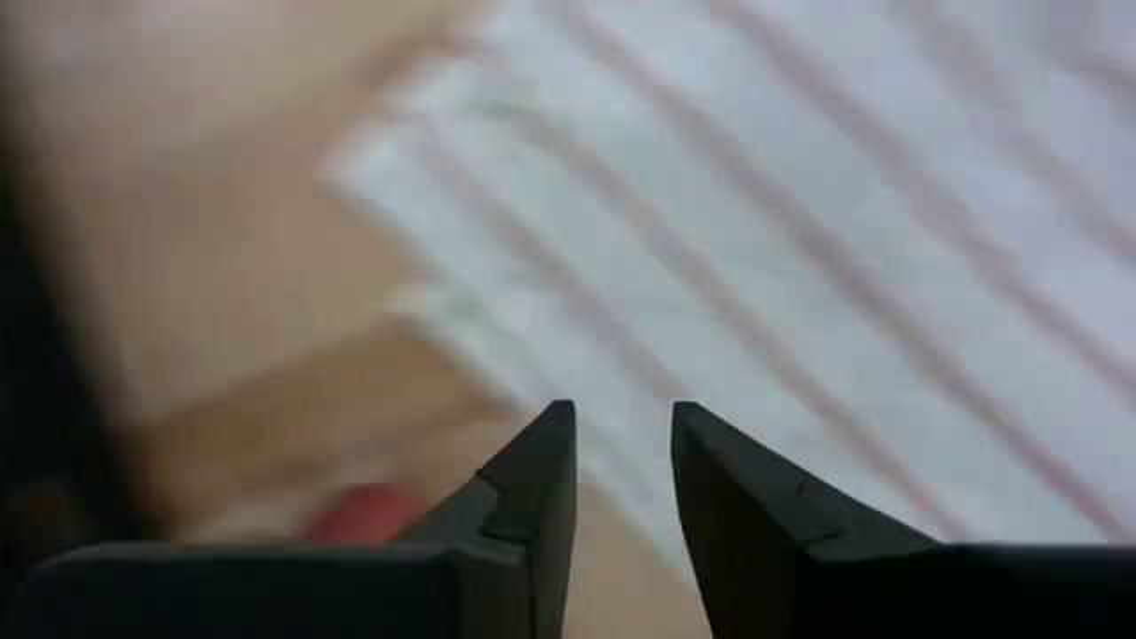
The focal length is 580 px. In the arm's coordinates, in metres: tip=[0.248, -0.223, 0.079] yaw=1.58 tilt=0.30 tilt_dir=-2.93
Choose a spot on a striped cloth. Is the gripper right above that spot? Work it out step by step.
Striped cloth: pixel (801, 212)
Going straight down, the gripper lands at: (619, 367)
Error right in the image ≈ 0.059 m
Error up in the image ≈ 0.051 m
Image right, in the arm's axes = (cos(yaw), sin(yaw)) = (cos(1.58), sin(1.58)) = (-0.009, 1.000)
Image up, in the arm's axes = (-sin(yaw), cos(yaw)) = (-1.000, -0.009)
Move = error right × image right + error up × image up = 0.059 × (-0.009, 1.000) + 0.051 × (-1.000, -0.009) = (-0.052, 0.059) m
Target = tip + move = (0.248, -0.223) + (-0.052, 0.059) = (0.196, -0.164) m
Distance to move = √((-0.052)² + 0.059²) = 0.079 m
Lined up (within 0.02 m)? 0.079 ≥ 0.02, so no
